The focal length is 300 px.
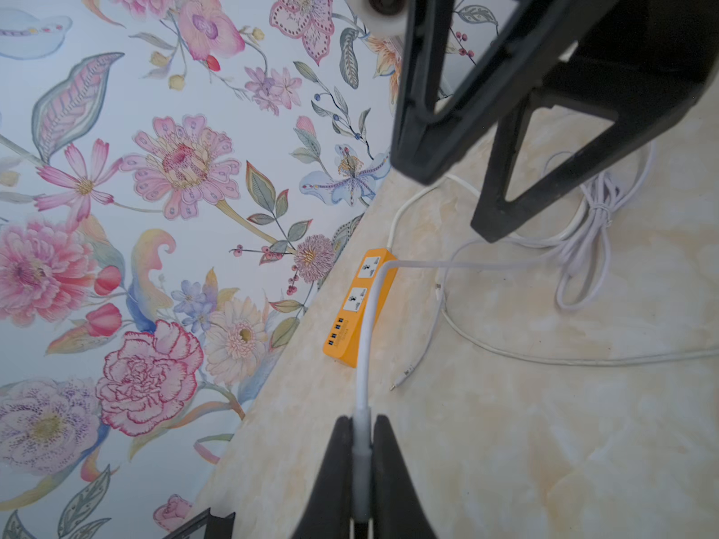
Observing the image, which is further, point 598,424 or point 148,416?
point 148,416

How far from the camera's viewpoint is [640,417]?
194 mm

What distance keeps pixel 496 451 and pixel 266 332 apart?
1.379 ft

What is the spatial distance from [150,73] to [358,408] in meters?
0.538

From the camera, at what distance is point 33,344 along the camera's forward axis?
388mm

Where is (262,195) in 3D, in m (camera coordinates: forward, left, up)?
(0.530, 0.170, 0.122)

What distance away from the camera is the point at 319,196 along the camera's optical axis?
0.591m

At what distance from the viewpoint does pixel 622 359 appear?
8.36 inches

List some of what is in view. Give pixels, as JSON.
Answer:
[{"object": "white cable", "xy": [368, 335]}, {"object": "orange power strip", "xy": [357, 308]}]

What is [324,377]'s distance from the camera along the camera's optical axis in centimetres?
42.8

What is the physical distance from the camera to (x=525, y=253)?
31.1 centimetres

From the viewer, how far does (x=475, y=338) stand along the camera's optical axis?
0.301 metres

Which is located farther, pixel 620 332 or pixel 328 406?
pixel 328 406

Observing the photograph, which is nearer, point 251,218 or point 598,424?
point 598,424

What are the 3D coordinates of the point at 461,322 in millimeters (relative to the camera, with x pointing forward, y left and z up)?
(322, -108, -52)

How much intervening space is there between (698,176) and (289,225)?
0.518 metres

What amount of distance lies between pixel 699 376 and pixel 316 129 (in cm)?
58.0

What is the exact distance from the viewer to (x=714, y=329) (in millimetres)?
190
